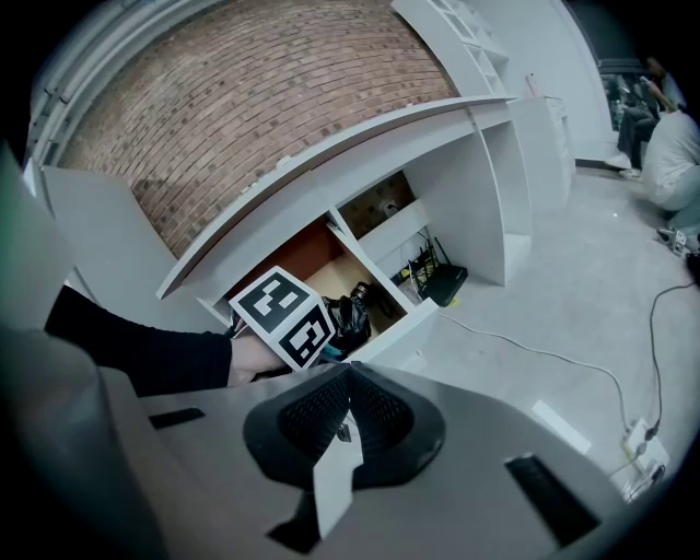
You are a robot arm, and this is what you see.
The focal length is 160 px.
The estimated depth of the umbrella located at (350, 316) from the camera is 27 centimeters.
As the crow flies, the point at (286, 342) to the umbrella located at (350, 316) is 15 centimeters.
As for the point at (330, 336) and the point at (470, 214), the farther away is the point at (470, 214).
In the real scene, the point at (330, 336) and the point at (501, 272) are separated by 77 centimeters, point to point.
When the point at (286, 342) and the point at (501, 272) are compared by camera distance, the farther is the point at (501, 272).
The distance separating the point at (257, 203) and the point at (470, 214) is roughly 71 centimeters.
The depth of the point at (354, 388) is 9 centimeters.
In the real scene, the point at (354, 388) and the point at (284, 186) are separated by 29 centimeters, point to point.
